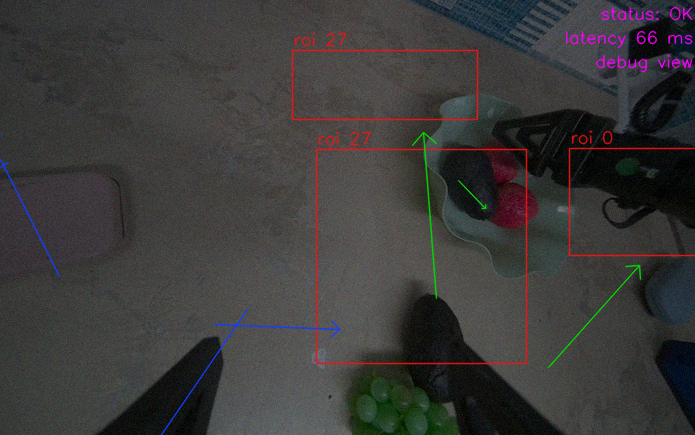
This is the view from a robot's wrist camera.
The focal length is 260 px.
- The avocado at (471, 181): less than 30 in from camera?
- Yep.
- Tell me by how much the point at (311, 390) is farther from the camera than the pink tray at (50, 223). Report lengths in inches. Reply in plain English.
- About 2.7 in.
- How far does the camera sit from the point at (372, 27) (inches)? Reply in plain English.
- Looks like 15.8 in.
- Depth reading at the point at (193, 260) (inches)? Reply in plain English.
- Looks like 9.3 in.
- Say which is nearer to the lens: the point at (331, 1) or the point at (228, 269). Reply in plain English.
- Going with the point at (228, 269).
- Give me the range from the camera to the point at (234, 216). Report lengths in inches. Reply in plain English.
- Around 10.2 in.
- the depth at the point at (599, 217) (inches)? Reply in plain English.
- I'd say 19.2 in.
